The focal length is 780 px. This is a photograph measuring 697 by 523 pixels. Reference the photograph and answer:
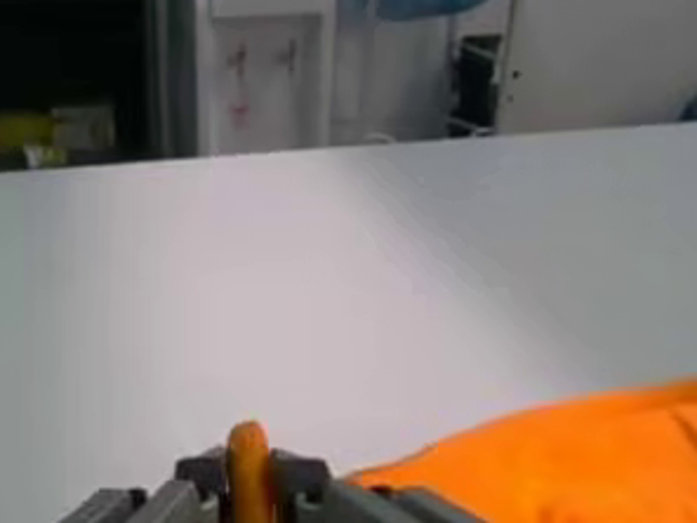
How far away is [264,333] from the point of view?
16.75 inches

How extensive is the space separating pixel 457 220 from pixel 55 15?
4.727 feet

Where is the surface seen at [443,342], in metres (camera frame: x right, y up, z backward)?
(0.050, -0.044, -0.432)

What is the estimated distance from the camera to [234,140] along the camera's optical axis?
1.668m

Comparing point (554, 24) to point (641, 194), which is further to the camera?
point (554, 24)

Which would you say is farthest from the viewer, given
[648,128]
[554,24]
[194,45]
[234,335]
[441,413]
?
[554,24]

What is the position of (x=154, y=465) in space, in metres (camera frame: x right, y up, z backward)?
(-0.083, -0.087, -0.322)

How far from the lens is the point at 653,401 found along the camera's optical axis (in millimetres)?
378

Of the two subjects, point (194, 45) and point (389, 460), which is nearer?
point (389, 460)

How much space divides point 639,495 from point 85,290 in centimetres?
31.1

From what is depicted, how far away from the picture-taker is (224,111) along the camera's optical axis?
5.340 ft

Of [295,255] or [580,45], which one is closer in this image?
[295,255]

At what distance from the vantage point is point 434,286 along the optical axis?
48.9cm

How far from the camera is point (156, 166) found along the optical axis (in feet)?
2.161

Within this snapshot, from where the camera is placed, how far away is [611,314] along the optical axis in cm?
47.3

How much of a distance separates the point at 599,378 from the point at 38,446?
0.274 meters

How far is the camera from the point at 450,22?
2094mm

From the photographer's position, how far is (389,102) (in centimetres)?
215.0

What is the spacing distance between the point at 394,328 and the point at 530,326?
76 mm

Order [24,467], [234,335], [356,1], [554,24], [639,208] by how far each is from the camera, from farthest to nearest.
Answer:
[554,24], [356,1], [639,208], [234,335], [24,467]

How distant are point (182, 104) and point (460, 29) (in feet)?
2.720

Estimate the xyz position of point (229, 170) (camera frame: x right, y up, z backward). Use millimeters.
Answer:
(-102, 77, -654)

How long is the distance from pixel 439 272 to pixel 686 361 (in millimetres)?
146
